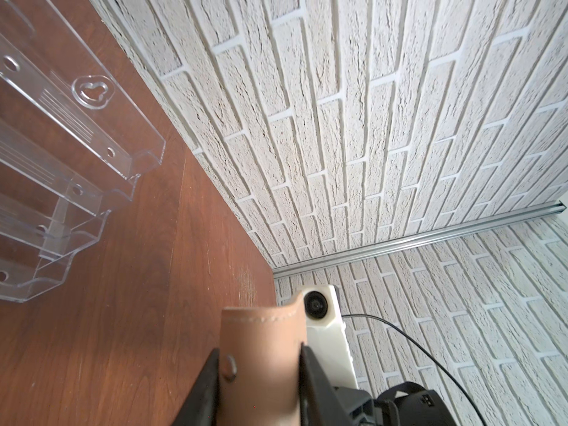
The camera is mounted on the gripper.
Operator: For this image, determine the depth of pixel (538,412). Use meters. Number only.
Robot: 0.605
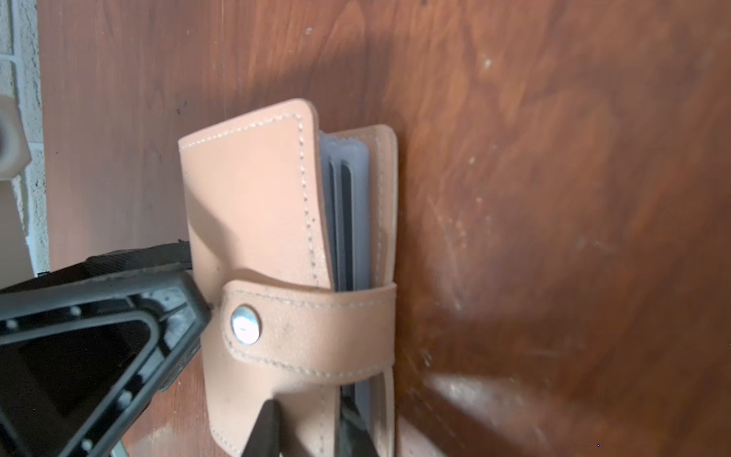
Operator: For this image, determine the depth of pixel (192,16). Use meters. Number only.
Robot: 0.141
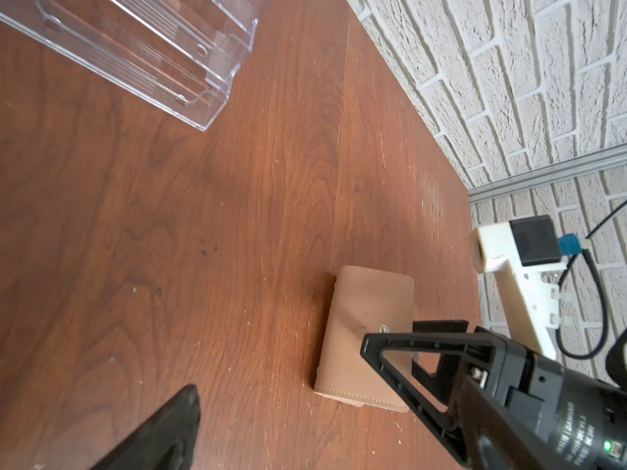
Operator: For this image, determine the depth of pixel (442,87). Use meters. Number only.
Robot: 0.511
